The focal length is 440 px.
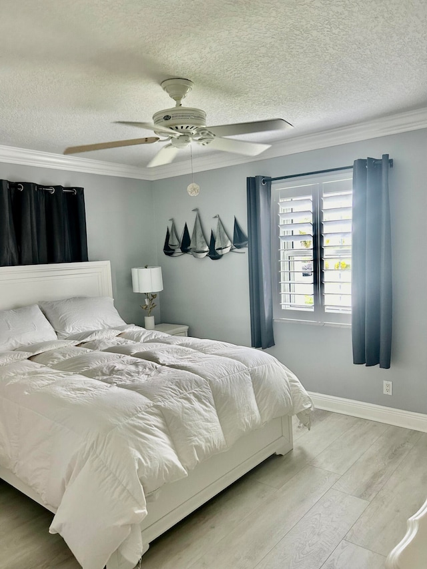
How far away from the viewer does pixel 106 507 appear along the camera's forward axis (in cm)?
191

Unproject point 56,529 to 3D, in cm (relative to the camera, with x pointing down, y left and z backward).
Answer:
(112, 72, -202)

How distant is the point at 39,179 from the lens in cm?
423

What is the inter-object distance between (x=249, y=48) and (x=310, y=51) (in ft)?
1.06

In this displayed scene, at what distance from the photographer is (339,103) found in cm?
311

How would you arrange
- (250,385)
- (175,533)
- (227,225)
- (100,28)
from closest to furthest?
(100,28) → (175,533) → (250,385) → (227,225)

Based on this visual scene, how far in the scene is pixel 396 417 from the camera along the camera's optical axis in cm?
363

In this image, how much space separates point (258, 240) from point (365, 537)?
8.73 feet

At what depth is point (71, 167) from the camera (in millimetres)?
4453

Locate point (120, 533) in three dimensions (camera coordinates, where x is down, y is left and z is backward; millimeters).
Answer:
(1066, 398, -1890)

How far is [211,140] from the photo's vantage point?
8.88 feet

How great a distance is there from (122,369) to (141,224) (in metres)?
2.80

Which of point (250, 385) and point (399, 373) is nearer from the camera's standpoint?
point (250, 385)

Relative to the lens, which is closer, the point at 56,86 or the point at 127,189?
the point at 56,86

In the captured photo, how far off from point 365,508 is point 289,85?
8.33 ft

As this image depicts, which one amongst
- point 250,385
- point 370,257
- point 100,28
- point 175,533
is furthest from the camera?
point 370,257

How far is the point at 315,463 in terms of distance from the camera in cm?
303

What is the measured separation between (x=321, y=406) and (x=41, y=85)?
3.39 m

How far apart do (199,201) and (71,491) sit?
3.45m

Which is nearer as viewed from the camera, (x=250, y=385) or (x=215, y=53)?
(x=215, y=53)

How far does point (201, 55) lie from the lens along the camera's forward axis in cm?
223

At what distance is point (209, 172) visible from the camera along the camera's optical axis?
4.75 metres

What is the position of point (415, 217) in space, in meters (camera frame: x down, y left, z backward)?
(-0.52, -1.57, -3.44)
